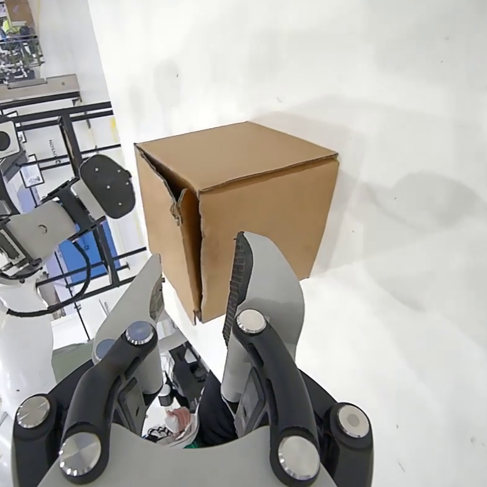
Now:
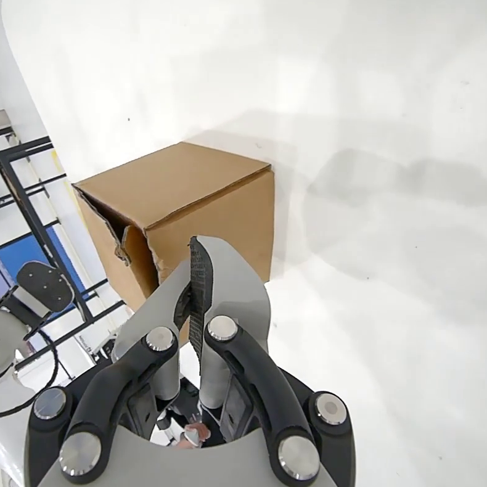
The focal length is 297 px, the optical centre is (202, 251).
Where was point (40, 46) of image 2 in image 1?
[115, 3]
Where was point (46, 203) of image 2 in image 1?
hidden
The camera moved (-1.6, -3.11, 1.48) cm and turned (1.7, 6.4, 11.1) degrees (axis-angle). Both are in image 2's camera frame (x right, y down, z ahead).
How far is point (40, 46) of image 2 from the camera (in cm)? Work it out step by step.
Same point in image 1: (115, 3)
Lens distortion: too large to triangulate
Estimated depth ≈ 31.5 cm
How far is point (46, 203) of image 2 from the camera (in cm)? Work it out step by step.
Same point in image 1: hidden, so can't triangulate
Estimated depth ≈ 381.6 cm
